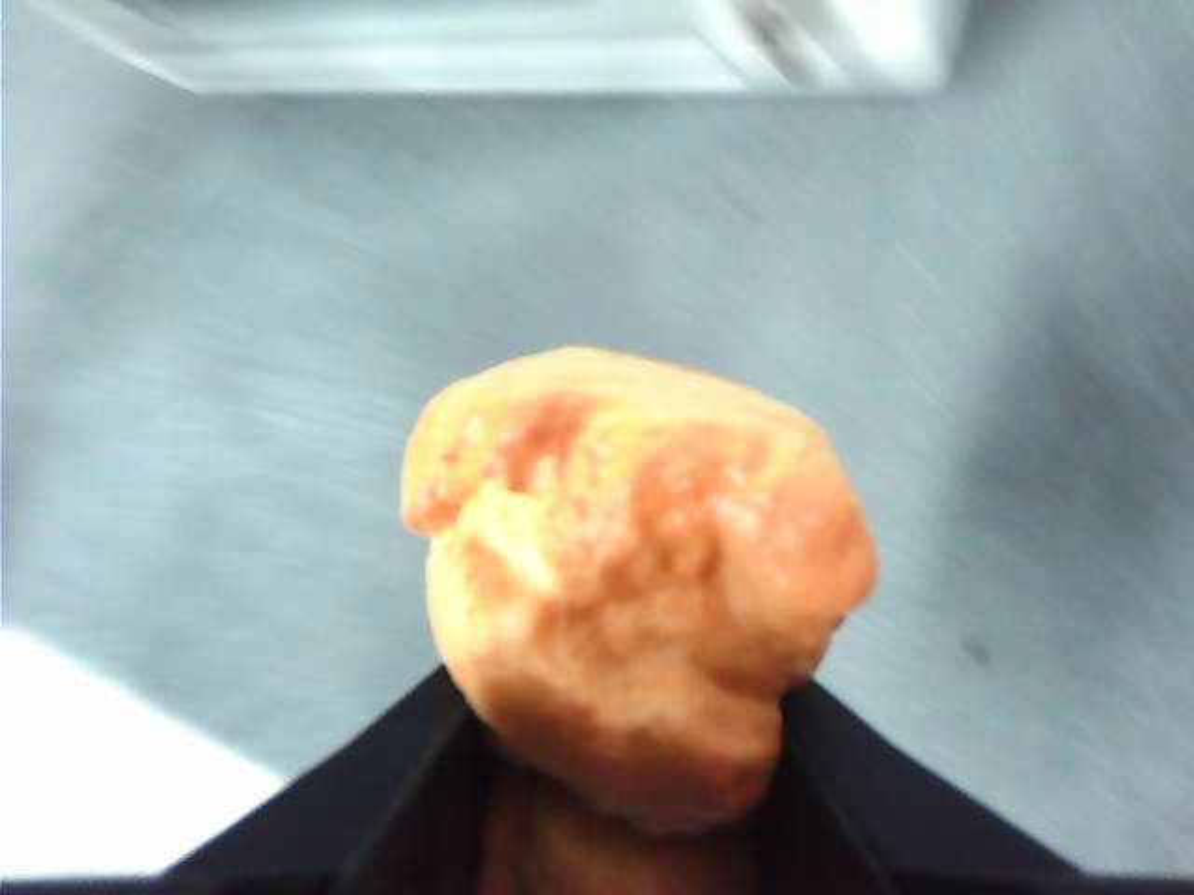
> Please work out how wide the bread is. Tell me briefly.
The bread is roughly 1.9 inches across.
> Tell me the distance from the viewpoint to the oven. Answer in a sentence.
The photo places the oven at a depth of 12.3 inches.
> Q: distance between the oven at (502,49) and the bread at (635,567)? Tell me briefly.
Straight-line distance, the oven to the bread: 11.2 inches.
